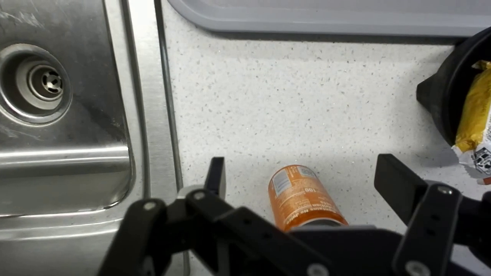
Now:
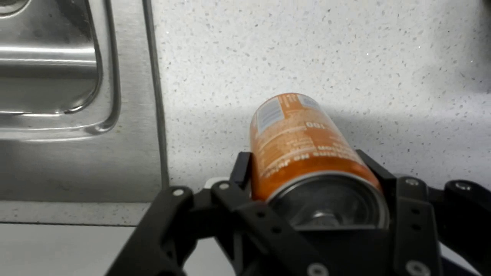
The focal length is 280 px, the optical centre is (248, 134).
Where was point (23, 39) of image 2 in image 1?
[58, 142]
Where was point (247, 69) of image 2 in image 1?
[251, 164]
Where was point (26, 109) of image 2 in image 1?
[68, 207]
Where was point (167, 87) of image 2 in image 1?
[188, 184]
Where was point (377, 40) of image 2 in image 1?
[348, 136]
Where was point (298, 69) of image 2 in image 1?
[291, 161]
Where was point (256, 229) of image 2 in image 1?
on the gripper
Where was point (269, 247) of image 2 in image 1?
on the gripper
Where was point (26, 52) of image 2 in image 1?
[61, 153]
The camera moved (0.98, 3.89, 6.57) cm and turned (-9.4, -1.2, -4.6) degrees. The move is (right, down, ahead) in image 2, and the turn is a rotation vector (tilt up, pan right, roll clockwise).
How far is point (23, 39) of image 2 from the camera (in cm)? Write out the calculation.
Match in image 1: (58, 142)
Lens distortion: small
Without the rotation = (58, 142) rotated by (9.4, 1.2, 4.6) degrees = (66, 81)
Parallax in x = 66 - 23 = 43 px
Pixels from centre = 66 - 248 = -182 px
Depth = (focal length * move right - pixels from centre * move ahead) / parallax = (280 * 0.98 - (-182) * 6.57) / 43 = (274.4 - (-1195.74)) / 43 = 1470.14 / 43 = 34.2 cm
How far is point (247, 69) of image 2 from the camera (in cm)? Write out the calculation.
Match in image 1: (251, 164)
Lens distortion: small
Without the rotation = (251, 164) rotated by (9.4, 1.2, 4.6) degrees = (256, 118)
Parallax in y = 118 - 69 = 49 px
Pixels from centre = 118 - 134 = -16 px
Depth = (focal length * move down - pixels from centre * move ahead) / parallax = (280 * 3.89 - (-16) * 6.57) / 49 = (1089.2 - (-105.12)) / 49 = 1194.32 / 49 = 24.4 cm
